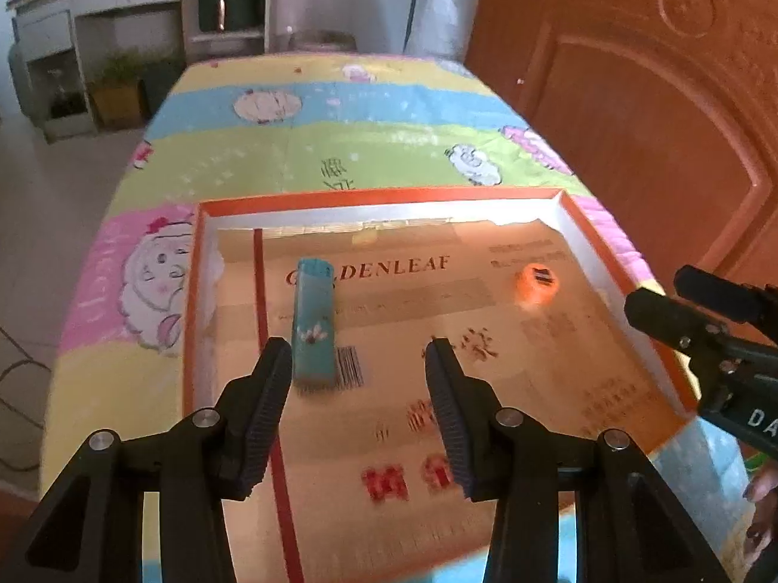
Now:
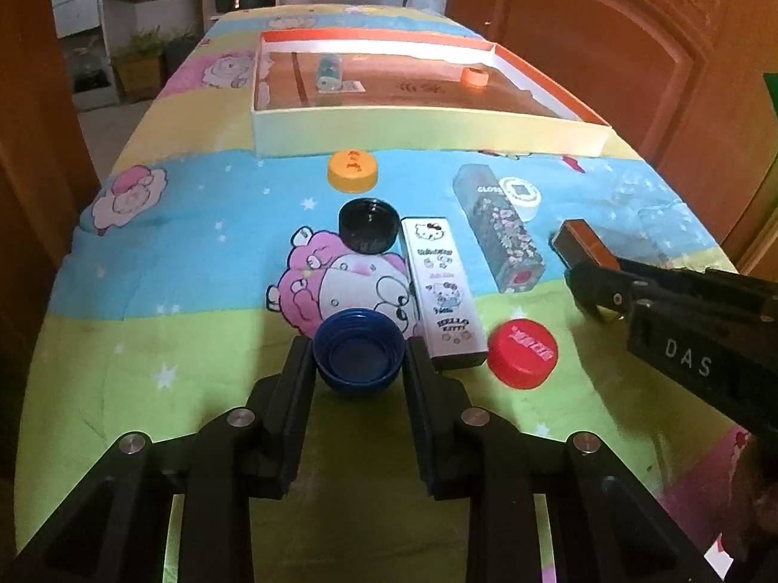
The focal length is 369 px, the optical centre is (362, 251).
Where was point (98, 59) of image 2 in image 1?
[74, 81]
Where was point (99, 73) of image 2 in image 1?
[75, 96]
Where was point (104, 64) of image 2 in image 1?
[80, 88]
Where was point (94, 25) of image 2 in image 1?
[66, 47]
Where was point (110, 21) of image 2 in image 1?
[85, 42]
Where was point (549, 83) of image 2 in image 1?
hidden
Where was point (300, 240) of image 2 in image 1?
out of view
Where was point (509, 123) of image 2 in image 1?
hidden
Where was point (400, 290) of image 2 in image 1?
out of view
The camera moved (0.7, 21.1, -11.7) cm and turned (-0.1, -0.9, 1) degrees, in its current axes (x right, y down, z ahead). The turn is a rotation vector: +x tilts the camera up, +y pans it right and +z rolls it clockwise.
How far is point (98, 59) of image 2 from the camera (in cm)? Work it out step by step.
In image 1: (74, 81)
Lens distortion: too large to triangulate
Estimated depth ≈ 127.8 cm
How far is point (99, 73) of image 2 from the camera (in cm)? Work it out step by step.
In image 1: (75, 96)
Lens distortion: too large to triangulate
Estimated depth ≈ 133.2 cm
